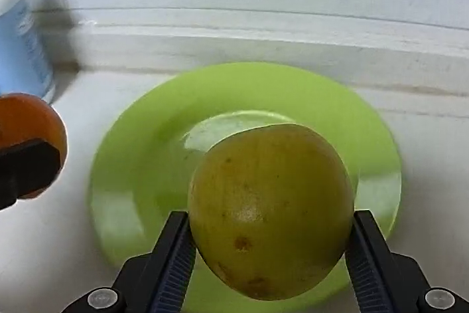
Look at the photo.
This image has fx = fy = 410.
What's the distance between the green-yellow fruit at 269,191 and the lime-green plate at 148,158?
Estimated: 0.233 meters.
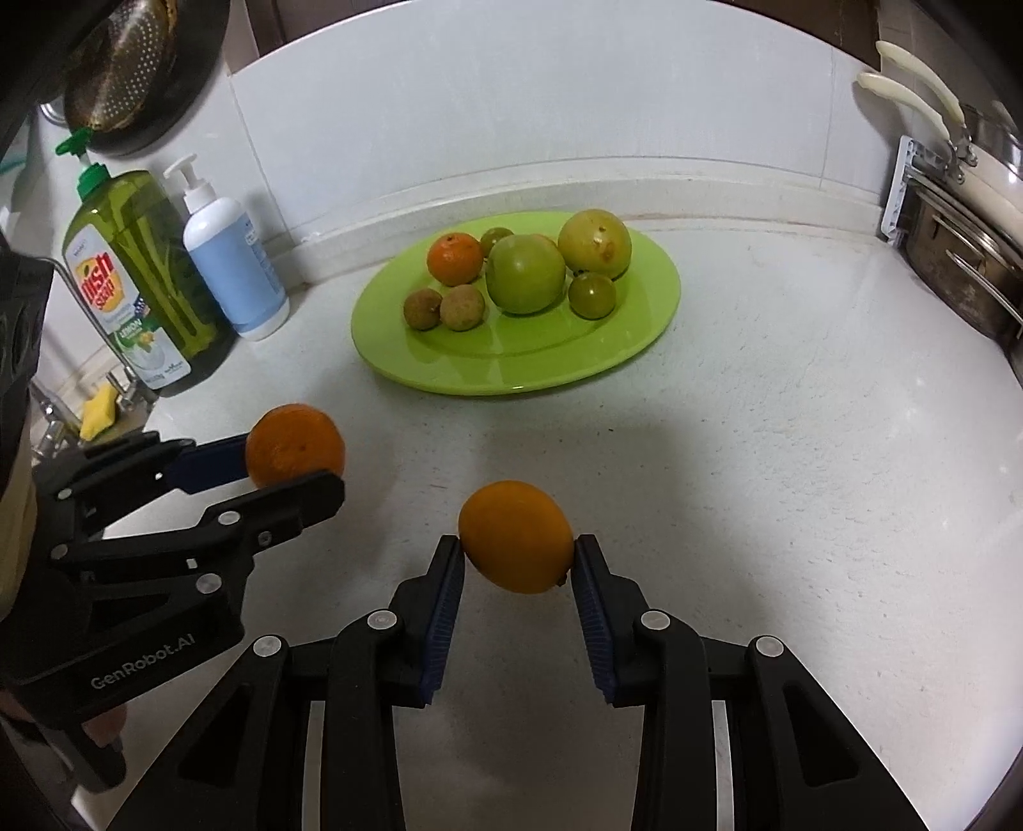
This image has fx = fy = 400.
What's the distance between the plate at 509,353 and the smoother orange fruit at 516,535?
Estimated: 0.134 meters.
